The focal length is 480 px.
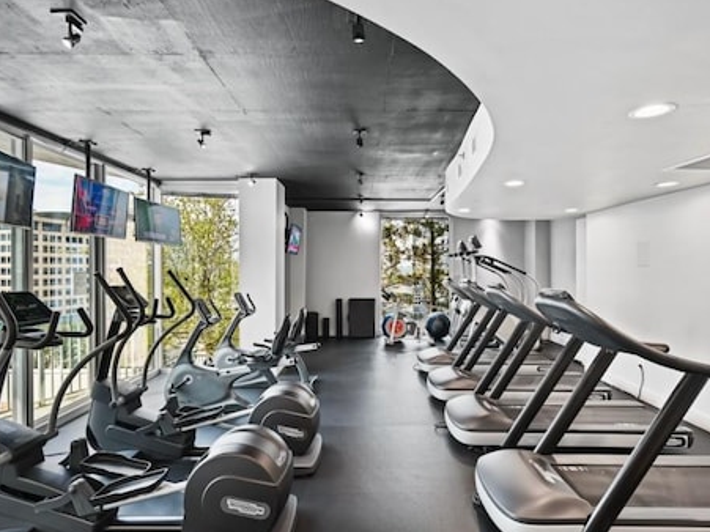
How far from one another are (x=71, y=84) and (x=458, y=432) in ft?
13.8

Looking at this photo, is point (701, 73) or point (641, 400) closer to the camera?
point (701, 73)

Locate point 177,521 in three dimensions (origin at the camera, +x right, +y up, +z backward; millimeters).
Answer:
(-1024, -1477, -2762)

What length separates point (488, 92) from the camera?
7.97ft

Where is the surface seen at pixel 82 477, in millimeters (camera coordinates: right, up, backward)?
(-1527, -1191, -2702)

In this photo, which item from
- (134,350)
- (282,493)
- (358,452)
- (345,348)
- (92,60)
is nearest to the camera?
(282,493)

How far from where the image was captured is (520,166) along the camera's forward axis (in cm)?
408

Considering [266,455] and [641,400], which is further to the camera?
[641,400]

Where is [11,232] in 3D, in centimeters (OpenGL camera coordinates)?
(-319, 31, -453)

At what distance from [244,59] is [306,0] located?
0.88 m

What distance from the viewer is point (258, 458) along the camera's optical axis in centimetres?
252

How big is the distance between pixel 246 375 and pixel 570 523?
365 cm

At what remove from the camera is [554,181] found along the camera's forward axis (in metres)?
4.75

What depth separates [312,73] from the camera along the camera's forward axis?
3571mm

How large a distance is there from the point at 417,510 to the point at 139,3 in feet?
11.1

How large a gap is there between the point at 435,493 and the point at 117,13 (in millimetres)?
3584

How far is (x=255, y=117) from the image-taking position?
183 inches

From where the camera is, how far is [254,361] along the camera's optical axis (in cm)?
527

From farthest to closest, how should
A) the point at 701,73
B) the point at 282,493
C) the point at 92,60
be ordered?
the point at 92,60 > the point at 282,493 > the point at 701,73

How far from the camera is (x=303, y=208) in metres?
11.0

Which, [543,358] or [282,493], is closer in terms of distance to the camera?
[282,493]

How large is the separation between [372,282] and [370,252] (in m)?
0.70

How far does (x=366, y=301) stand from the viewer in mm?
11162
